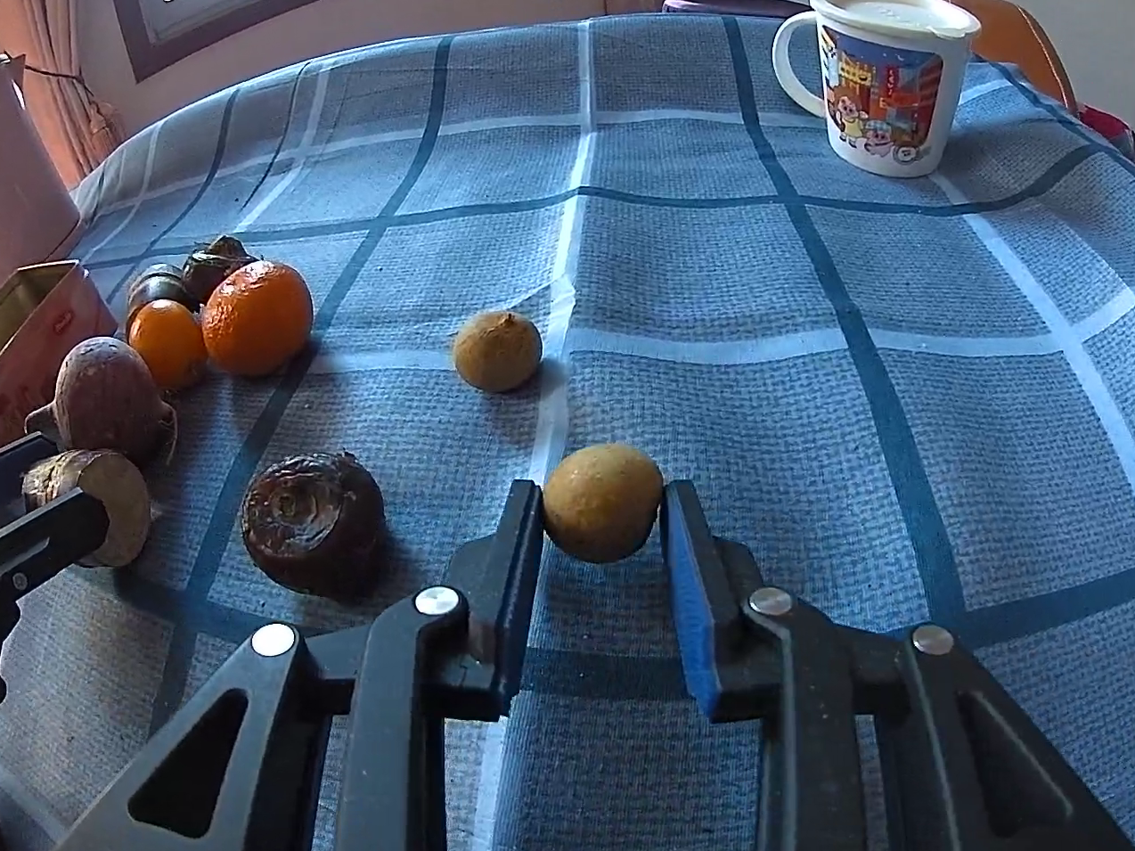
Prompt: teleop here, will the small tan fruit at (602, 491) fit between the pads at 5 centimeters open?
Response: Yes

